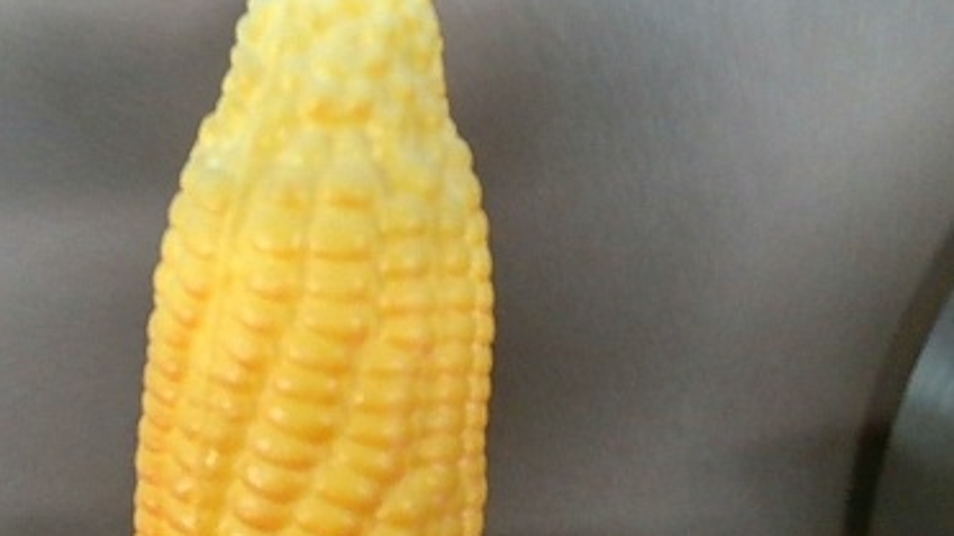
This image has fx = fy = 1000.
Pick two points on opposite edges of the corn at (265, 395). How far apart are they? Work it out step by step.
Actual size ≈ 4.1 cm
Opposite edges: (145, 390), (486, 406)
Size in pixels = √((486 - 145)² + (406 - 390)²) = 341 px
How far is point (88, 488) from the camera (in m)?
0.178
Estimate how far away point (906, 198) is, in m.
0.153
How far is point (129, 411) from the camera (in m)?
0.173
